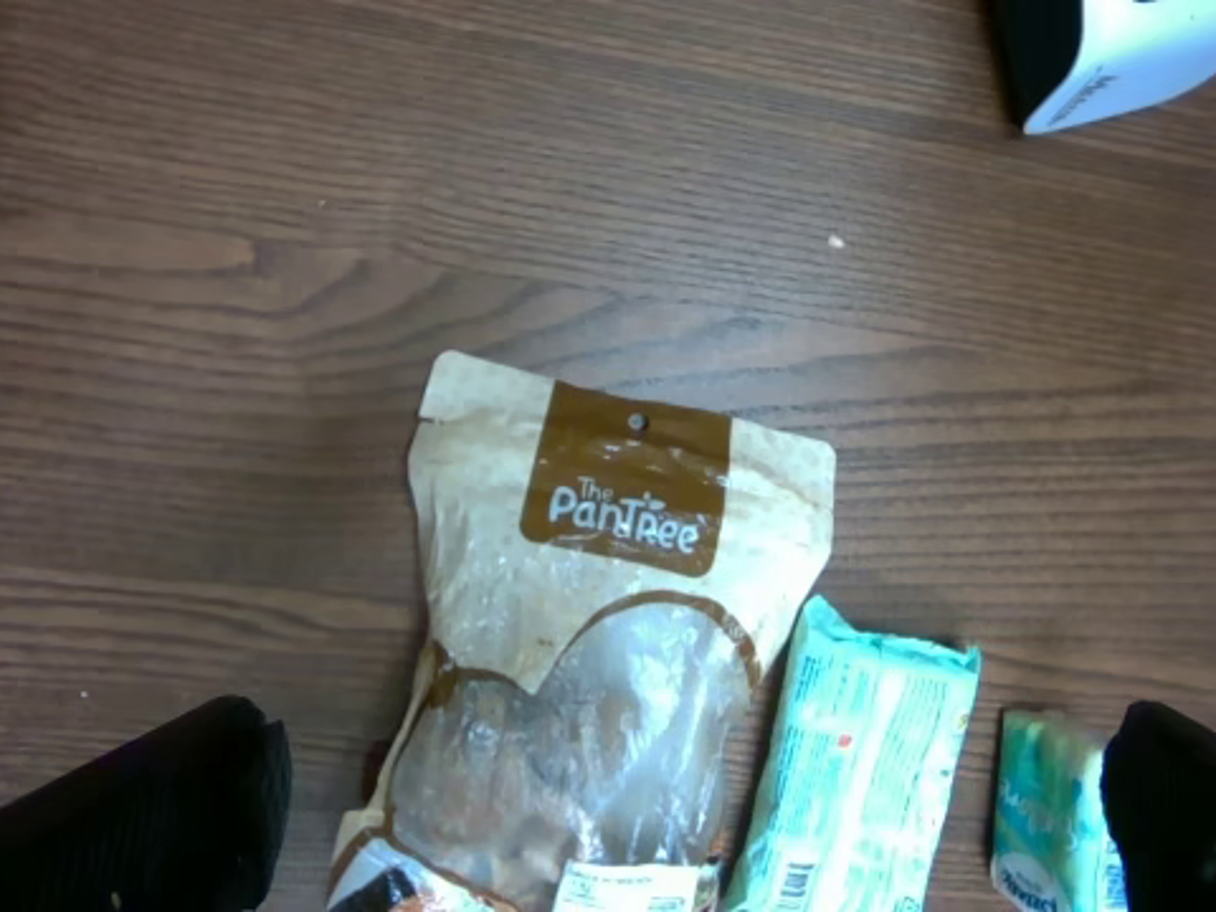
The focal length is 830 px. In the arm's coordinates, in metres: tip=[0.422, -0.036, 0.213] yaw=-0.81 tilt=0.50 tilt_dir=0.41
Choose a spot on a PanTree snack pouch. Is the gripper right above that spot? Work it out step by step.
PanTree snack pouch: pixel (629, 518)
Where the gripper would land: (564, 562)
Gap right in the picture: about 0.022 m
Gap up in the picture: about 0.015 m
Picture right, in the arm's axes = (cos(yaw), sin(yaw)) = (cos(-0.81), sin(-0.81)) = (0.689, -0.724)
Picture up, in the arm's axes = (-sin(yaw), cos(yaw)) = (0.724, 0.689)
Move = gap right * picture right + gap up * picture up = 0.022 * (0.689, -0.724) + 0.015 * (0.724, 0.689) = (0.026, -0.006) m
Target = tip + move = (0.422, -0.036) + (0.026, -0.006) = (0.448, -0.042) m
Distance to move = sqrt(0.026^2 + (-0.006)^2) = 0.027 m
Lined up (within 0.02 m)? 0.027 >= 0.02, so no
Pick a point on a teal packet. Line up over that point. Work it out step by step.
Teal packet: pixel (877, 700)
Where the gripper would land: (564, 562)
Gap right in the picture: about 0.116 m
Gap up in the picture: about -0.054 m
Picture right, in the arm's axes = (cos(yaw), sin(yaw)) = (cos(-0.81), sin(-0.81)) = (0.689, -0.724)
Picture up, in the arm's axes = (-sin(yaw), cos(yaw)) = (0.724, 0.689)
Move = gap right * picture right + gap up * picture up = 0.116 * (0.689, -0.724) + (-0.054) * (0.724, 0.689) = (0.041, -0.121) m
Target = tip + move = (0.422, -0.036) + (0.041, -0.121) = (0.463, -0.157) m
Distance to move = sqrt(0.041^2 + (-0.121)^2) = 0.128 m
Lined up already (within 0.02 m)? 0.128 >= 0.02, so no
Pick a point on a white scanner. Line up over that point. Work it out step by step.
White scanner: pixel (1103, 54)
Where the gripper would land: (564, 562)
Gap right in the picture: about 0.185 m
Gap up in the picture: about 0.179 m
Picture right, in the arm's axes = (cos(yaw), sin(yaw)) = (cos(-0.81), sin(-0.81)) = (0.689, -0.724)
Picture up, in the arm's axes = (-sin(yaw), cos(yaw)) = (0.724, 0.689)
Move = gap right * picture right + gap up * picture up = 0.185 * (0.689, -0.724) + 0.179 * (0.724, 0.689) = (0.257, -0.011) m
Target = tip + move = (0.422, -0.036) + (0.257, -0.011) = (0.679, -0.047) m
Distance to move = sqrt(0.257^2 + (-0.011)^2) = 0.257 m
Lined up already (within 0.02 m)? 0.257 >= 0.02, so no
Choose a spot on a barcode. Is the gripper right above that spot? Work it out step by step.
Barcode: pixel (799, 872)
Where the gripper would land: (564, 562)
Gap right in the picture: about 0.088 m
Gap up in the picture: about -0.118 m
Picture right, in the arm's axes = (cos(yaw), sin(yaw)) = (cos(-0.81), sin(-0.81)) = (0.689, -0.724)
Picture up, in the arm's axes = (-sin(yaw), cos(yaw)) = (0.724, 0.689)
Move = gap right * picture right + gap up * picture up = 0.088 * (0.689, -0.724) + (-0.118) * (0.724, 0.689) = (-0.025, -0.145) m
Target = tip + move = (0.422, -0.036) + (-0.025, -0.145) = (0.397, -0.181) m
Distance to move = sqrt((-0.025)^2 + (-0.145)^2) = 0.147 m
Lined up (within 0.02 m)? 0.147 >= 0.02, so no
